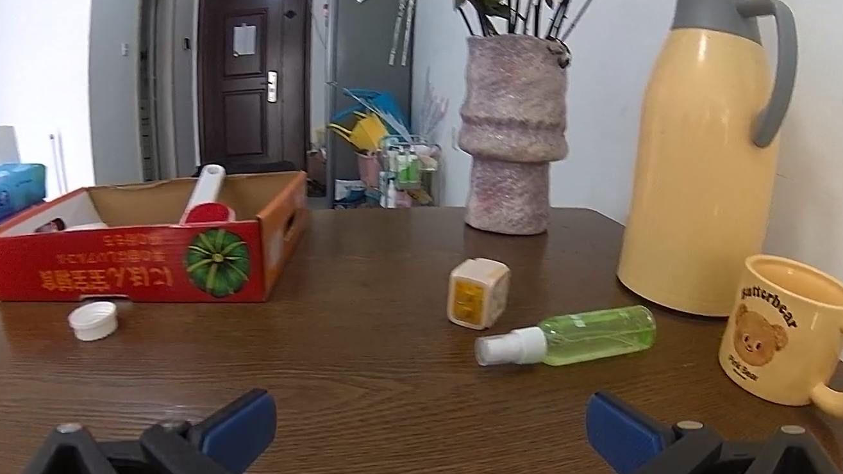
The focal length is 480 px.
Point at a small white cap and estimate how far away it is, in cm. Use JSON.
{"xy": [525, 344], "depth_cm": 29.0}
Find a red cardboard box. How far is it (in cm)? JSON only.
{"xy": [119, 243], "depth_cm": 33.8}
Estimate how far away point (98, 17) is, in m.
2.002
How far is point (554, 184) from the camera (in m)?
1.017
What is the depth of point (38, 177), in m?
0.481
